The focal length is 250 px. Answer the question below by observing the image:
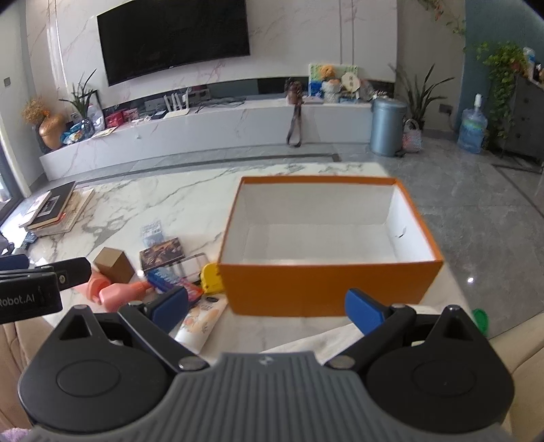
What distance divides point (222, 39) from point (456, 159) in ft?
6.96

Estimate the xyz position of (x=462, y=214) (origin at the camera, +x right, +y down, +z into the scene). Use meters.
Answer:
(1.111, -0.082, 1.150)

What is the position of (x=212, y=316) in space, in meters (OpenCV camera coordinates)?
(-0.085, 0.132, 0.363)

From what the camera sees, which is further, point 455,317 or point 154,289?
point 154,289

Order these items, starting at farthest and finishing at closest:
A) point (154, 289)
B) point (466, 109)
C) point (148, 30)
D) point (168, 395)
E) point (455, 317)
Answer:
point (466, 109) > point (148, 30) > point (154, 289) > point (455, 317) > point (168, 395)

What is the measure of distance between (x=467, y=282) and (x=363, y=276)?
0.91 metres

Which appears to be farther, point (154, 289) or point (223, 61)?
point (223, 61)

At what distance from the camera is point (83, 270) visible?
5.91 inches

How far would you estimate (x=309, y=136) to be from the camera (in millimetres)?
1871

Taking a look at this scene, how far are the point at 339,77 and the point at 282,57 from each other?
0.48m

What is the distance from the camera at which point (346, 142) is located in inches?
74.19

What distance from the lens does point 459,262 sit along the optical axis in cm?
91.1

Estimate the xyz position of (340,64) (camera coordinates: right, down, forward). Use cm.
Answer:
(58.1, -132.6, 168.6)

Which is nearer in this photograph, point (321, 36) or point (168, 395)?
point (168, 395)

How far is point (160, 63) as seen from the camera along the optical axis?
156.4cm

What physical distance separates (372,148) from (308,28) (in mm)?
1083

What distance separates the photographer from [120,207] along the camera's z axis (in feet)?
2.11

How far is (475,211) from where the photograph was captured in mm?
1158

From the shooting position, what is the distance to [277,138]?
1880 mm

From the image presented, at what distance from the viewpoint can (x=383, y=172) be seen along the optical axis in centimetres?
69.6

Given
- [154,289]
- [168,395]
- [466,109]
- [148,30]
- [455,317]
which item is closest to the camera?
[168,395]

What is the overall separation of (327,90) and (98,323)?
81.28 inches

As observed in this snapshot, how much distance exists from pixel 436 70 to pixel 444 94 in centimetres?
26.4
